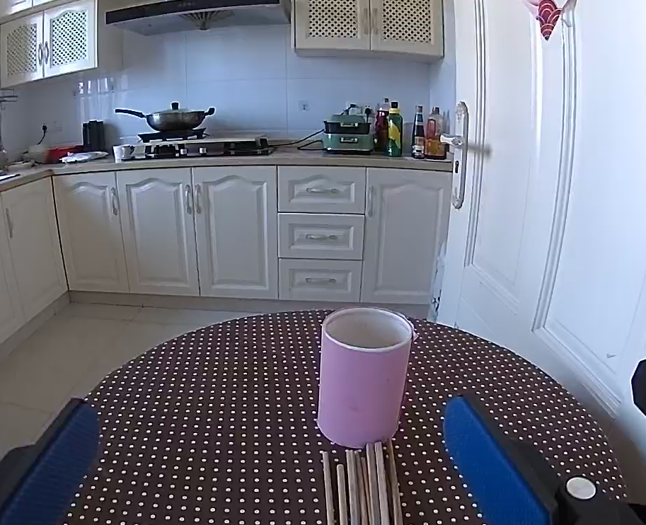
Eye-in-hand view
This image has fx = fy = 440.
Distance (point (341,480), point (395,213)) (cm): 174
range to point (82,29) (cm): 193
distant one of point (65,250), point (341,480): point (65,250)
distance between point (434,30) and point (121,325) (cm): 215
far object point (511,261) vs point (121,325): point (121,325)
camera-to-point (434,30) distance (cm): 195
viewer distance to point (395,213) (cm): 199
